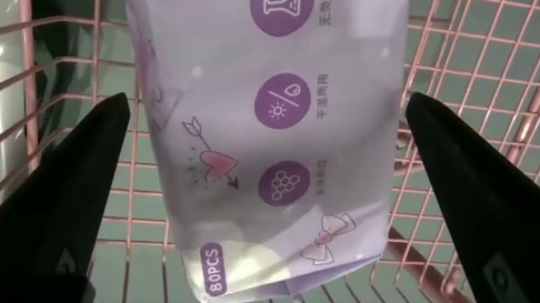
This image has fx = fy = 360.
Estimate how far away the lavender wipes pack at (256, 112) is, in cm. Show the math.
Actual size ≈ 8.8 cm
Endpoints: (147, 112), (398, 112)
Size in pixels = 398 − 147 = 251 px
Distance from the camera = focal length × actual size / size in pixels = 360 × 8.8 / 251 = 12.6 cm
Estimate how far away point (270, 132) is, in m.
0.12
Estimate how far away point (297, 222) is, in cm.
13.9
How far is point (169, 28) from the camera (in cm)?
10.6
